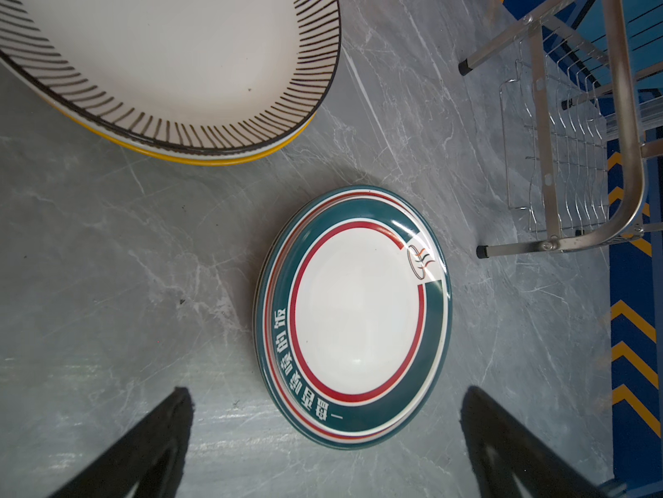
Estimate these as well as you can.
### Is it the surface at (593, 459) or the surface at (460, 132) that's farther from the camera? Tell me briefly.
The surface at (593, 459) is further.

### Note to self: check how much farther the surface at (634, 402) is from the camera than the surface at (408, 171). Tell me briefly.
Estimated 0.272 metres.

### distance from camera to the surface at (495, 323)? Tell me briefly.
Around 0.375 metres.

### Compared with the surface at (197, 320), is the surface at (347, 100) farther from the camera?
Yep.

